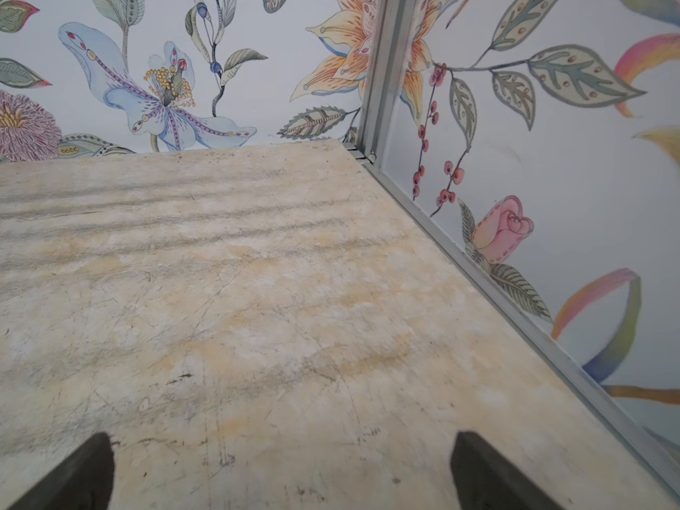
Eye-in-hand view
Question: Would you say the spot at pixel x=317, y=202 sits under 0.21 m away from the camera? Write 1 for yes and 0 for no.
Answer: 0

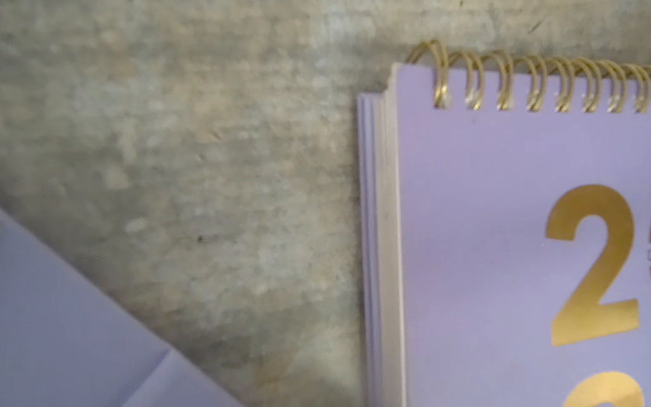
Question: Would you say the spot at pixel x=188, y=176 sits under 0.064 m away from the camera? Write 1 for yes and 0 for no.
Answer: 0

